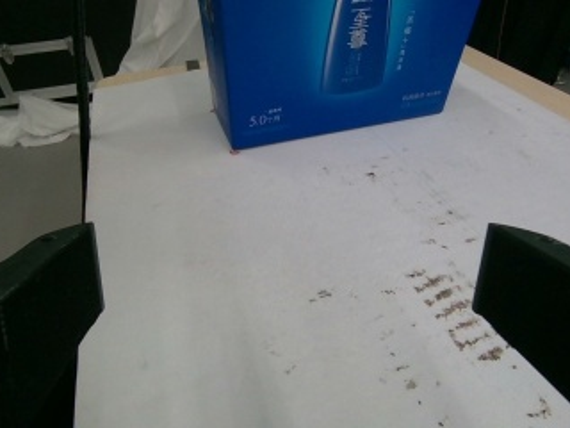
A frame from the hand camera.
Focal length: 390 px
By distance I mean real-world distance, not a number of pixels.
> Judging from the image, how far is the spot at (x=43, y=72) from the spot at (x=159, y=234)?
67.6 inches
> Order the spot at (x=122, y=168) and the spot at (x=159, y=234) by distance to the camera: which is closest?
The spot at (x=159, y=234)
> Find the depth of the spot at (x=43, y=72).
62.7 inches
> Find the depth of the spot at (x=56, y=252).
2.8 inches
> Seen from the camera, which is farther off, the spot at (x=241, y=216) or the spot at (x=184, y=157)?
The spot at (x=184, y=157)
